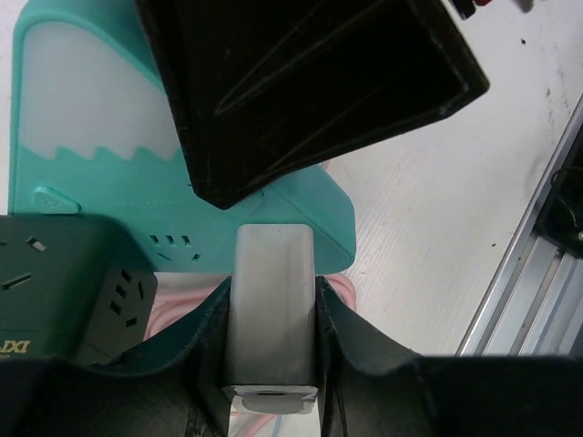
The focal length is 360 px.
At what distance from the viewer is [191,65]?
0.072m

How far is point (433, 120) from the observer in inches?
2.55

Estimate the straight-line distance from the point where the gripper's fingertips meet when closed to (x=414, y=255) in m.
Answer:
0.198

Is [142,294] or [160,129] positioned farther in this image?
[142,294]

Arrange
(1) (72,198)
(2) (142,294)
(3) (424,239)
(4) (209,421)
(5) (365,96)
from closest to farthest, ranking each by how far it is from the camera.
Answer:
1. (5) (365,96)
2. (4) (209,421)
3. (1) (72,198)
4. (2) (142,294)
5. (3) (424,239)

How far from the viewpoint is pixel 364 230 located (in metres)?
0.309

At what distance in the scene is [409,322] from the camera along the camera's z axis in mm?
306

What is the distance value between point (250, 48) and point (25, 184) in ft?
0.323

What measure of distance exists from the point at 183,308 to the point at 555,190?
345 millimetres

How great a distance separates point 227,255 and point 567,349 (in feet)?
1.109

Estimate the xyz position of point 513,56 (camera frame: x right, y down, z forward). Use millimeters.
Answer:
(211, -161, 343)

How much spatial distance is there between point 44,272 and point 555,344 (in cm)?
38.6

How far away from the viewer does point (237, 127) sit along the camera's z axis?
3.26 inches

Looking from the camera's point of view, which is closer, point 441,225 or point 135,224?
point 135,224

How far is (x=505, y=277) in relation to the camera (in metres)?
0.318

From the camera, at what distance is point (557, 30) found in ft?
1.154

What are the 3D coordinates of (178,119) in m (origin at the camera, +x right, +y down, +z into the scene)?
(-0.027, -0.023, 0.081)

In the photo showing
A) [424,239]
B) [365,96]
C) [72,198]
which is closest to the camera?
[365,96]

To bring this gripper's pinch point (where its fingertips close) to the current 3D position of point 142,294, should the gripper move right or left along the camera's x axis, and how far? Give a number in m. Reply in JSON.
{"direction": "left", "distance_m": 0.058}

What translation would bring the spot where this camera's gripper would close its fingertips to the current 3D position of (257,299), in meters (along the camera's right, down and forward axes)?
(-0.005, 0.001, -0.035)

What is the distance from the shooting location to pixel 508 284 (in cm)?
31.8

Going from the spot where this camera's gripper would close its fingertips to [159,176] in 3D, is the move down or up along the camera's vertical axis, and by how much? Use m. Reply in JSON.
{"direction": "up", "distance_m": 0.038}

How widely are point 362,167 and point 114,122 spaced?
9.64 inches

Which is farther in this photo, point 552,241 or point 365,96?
point 552,241

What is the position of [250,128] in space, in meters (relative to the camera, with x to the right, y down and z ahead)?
(-0.011, -0.022, 0.083)

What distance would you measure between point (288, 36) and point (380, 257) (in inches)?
10.36

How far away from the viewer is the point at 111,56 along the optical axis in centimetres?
8.3
